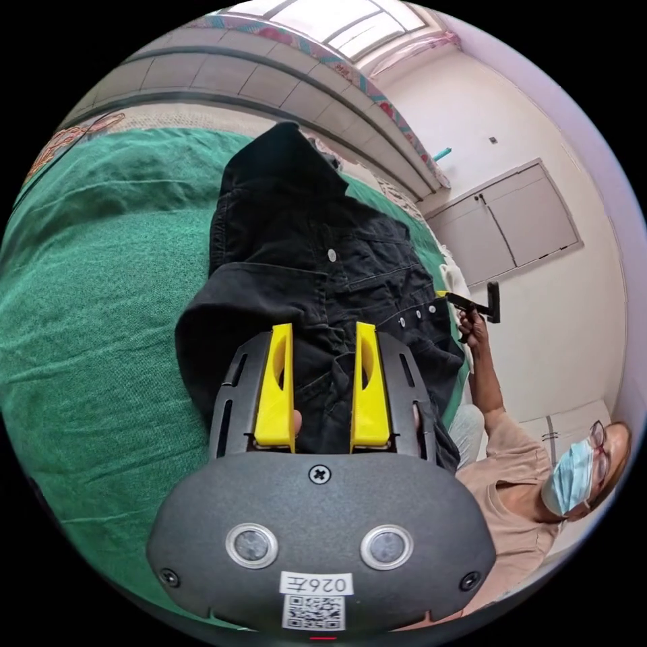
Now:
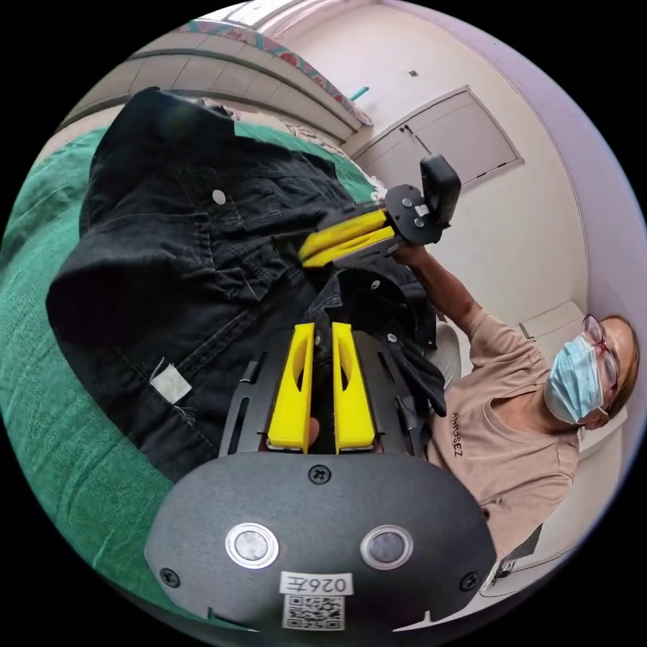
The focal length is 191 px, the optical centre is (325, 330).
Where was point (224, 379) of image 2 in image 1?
[314, 415]
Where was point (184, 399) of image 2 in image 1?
hidden
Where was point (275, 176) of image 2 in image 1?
[370, 239]
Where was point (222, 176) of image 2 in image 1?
[333, 234]
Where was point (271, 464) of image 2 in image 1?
on the gripper
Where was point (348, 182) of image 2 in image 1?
[422, 251]
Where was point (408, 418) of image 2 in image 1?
on the gripper
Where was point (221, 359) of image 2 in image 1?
[316, 399]
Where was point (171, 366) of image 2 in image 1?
hidden
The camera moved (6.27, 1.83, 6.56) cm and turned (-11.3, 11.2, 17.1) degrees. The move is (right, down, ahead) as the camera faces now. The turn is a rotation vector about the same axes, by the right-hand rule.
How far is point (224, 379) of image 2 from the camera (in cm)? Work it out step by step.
In image 1: (314, 415)
Lens distortion: too large to triangulate
Depth ≈ 15.9 cm
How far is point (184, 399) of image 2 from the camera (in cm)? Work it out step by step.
In image 1: hidden, so can't triangulate
Depth ≈ 12.5 cm
